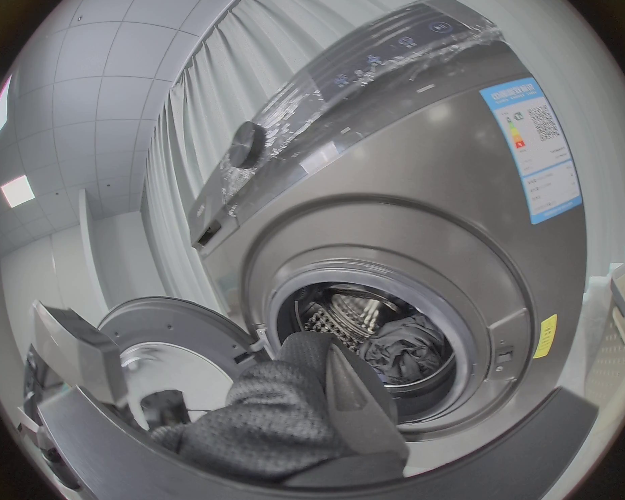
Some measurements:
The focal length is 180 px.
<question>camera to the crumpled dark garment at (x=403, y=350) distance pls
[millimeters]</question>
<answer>315 mm</answer>
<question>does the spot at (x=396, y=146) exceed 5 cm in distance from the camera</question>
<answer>yes</answer>
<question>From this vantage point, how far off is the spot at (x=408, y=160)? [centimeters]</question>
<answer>12.1 cm</answer>
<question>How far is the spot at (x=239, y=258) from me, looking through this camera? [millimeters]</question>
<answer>287 mm</answer>
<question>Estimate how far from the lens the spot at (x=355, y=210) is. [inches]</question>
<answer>6.5 in</answer>
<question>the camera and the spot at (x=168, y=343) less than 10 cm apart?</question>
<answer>no</answer>
